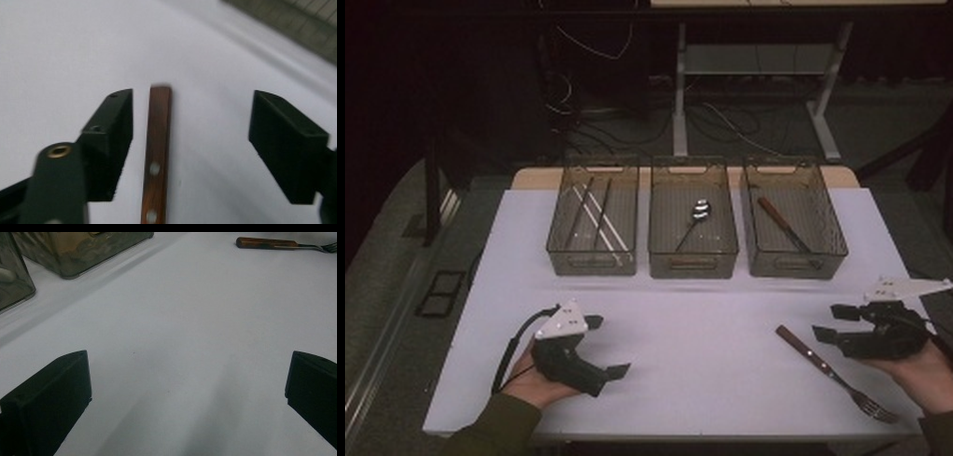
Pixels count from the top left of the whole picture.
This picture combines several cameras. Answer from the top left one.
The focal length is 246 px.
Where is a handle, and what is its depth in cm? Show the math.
Pixel: (157, 151)
Opposite edges: (145, 154), (168, 155)
Size in pixels = √((168 - 145)² + (155 - 154)²) = 23 px
Real size ≈ 1.4 cm
Depth = focal length × real size / size in pixels = 246 × 1.4 / 23 = 15.0 cm
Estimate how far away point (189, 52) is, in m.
0.203
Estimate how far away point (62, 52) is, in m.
0.218
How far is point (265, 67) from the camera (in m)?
0.189
